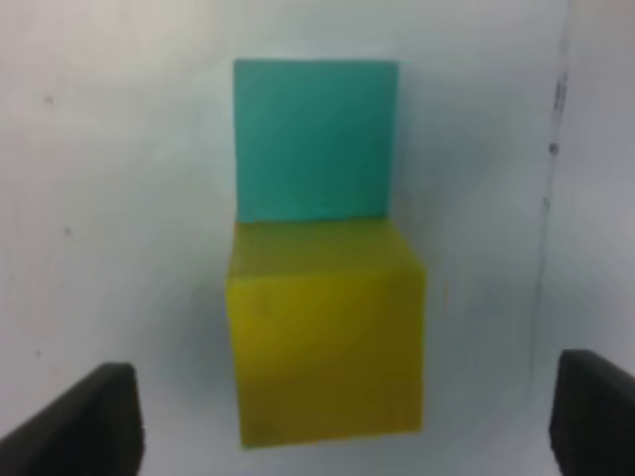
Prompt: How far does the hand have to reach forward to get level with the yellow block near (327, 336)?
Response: 0.013m.

